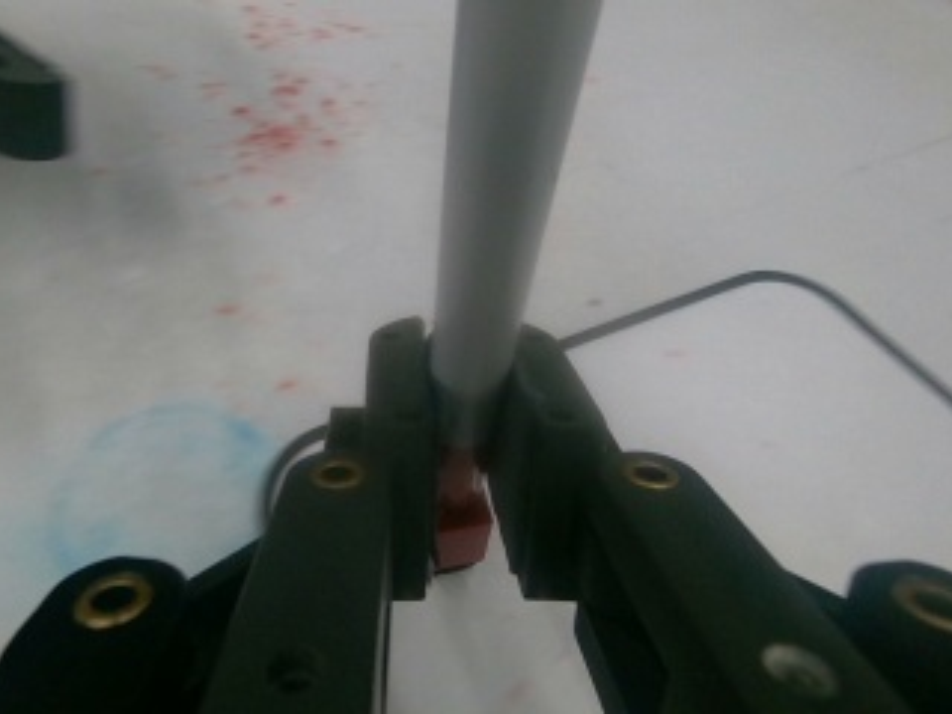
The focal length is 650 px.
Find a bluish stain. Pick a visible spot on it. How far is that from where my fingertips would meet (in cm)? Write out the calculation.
Where the fingertips would meet: at (454, 394), depth: about 11.2 cm
Bluish stain: at (156, 492), depth: about 13.5 cm
Forward = object depth - fingertip depth = 13.5 - 11.2 = 2.3 cm
Right of the fingertips: about -6.1 cm
Down from the fingertips: about 2.2 cm
Distance = sqrt(forward^2 + right^2 + down^2) = sqrt(2.3^2 + (-6.1)^2 + 2.2^2) = 6.9 cm
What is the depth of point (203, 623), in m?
0.062
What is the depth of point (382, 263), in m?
0.180
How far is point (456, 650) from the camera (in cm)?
11.4
